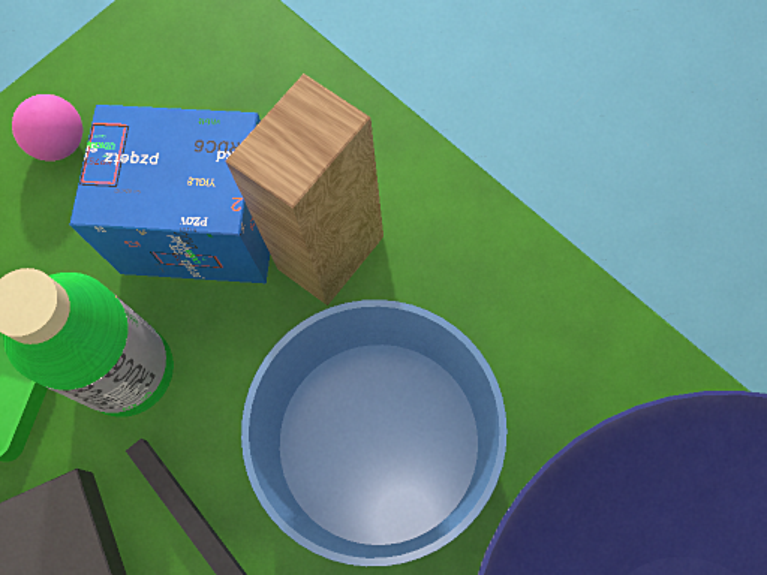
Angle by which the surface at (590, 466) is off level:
57°
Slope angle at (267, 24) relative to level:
0°
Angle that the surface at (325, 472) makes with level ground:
0°
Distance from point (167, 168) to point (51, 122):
4 in
